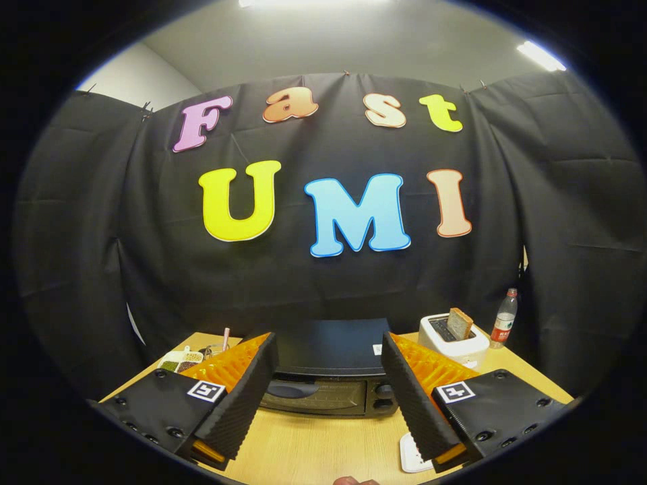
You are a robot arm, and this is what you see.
Tell me the distance from the viewpoint to the point at column 399, row 92. Measure in inches. roughly 31.0 inches
How far is the point at column 265, row 211 from where the picture was taken (inches)? roughly 28.8 inches
How far back from the point at column 287, row 362 is the point at column 495, row 308 along the optical axis (inches)? roughly 16.9 inches
What's the camera depth reading for the point at column 340, row 235 (inches)? roughly 29.6 inches
Check: the point at column 426, row 190 nearer than 10 inches to camera? no
